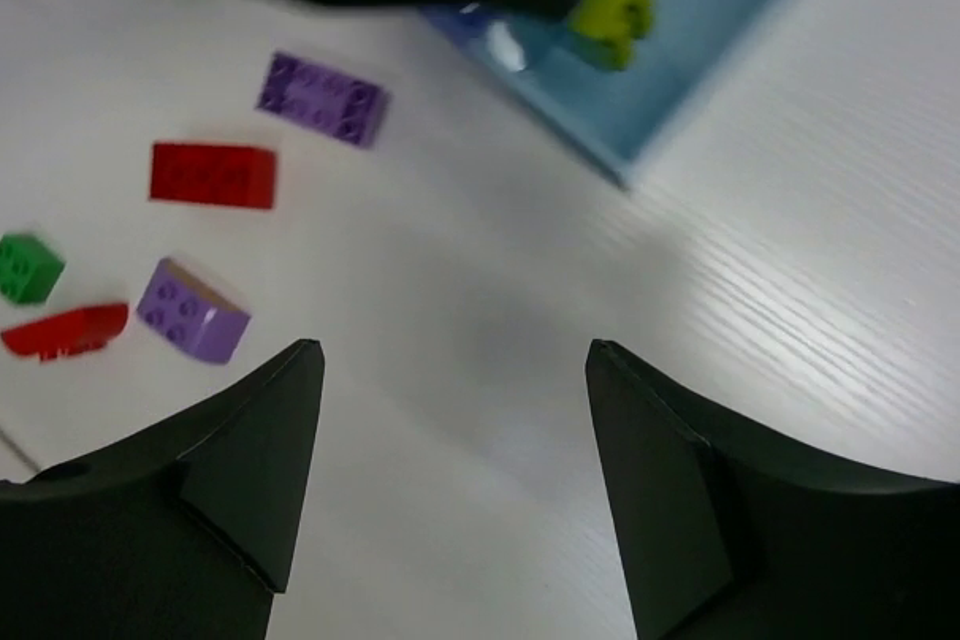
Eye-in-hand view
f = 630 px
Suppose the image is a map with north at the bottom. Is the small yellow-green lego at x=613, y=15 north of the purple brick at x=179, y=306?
No

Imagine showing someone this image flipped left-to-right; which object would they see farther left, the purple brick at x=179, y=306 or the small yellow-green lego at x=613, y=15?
The small yellow-green lego

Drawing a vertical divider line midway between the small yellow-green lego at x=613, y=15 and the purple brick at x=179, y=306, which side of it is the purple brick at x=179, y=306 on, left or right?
Left

